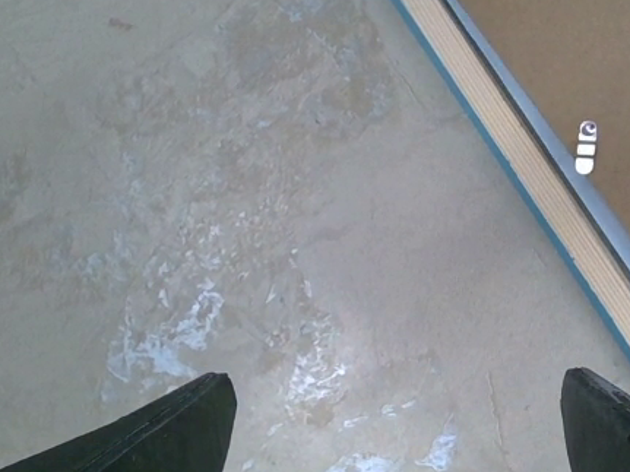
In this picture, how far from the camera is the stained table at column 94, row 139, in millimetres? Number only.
342
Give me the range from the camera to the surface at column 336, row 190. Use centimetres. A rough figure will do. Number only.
31
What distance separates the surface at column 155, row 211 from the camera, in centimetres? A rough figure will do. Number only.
33
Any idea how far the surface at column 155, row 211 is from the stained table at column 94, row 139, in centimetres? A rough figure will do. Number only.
5
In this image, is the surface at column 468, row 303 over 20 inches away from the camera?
no
